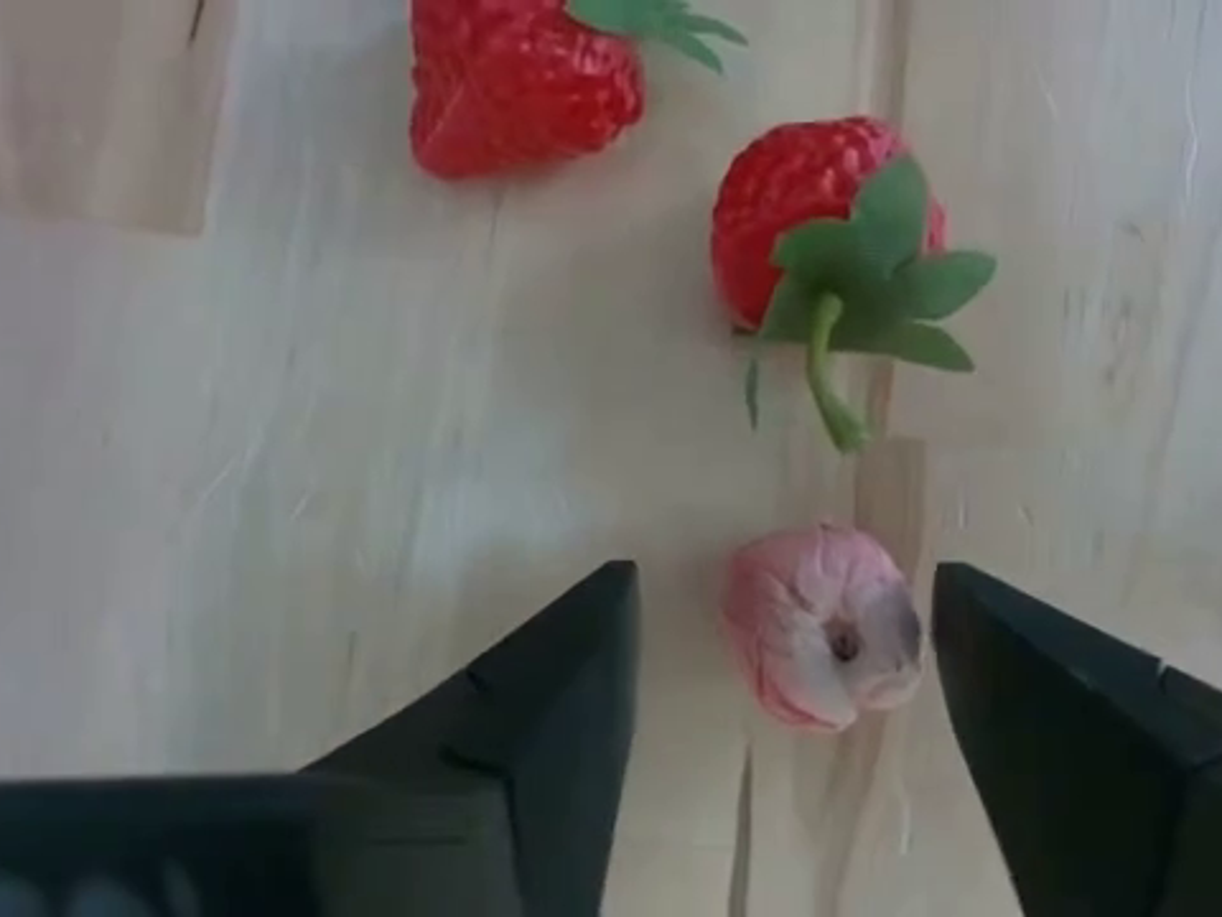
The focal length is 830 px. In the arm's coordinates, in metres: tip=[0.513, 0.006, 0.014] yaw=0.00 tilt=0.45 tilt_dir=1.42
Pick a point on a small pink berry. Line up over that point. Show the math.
Small pink berry: at (823, 627)
Where the gripper would land: (812, 601)
Gap right in the image: about 0.000 m
Gap up in the image: about -0.003 m
Image right, in the arm's axes = (cos(yaw), sin(yaw)) = (cos(0.00), sin(0.00)) = (1.000, 0.000)
Image up, in the arm's axes = (-sin(yaw), cos(yaw)) = (0.000, 1.000)
Move = gap right * image right + gap up * image up = 0.000 * (1.000, 0.000) + (-0.003) * (0.000, 1.000) = (0.000, -0.003) m
New position = tip + move = (0.513, 0.006) + (0.000, -0.003) = (0.513, 0.003) m
Distance to move = sqrt(0.000^2 + (-0.003)^2) = 0.003 m
Already lined up (within 0.02 m)? 0.003 < 0.02, so yes
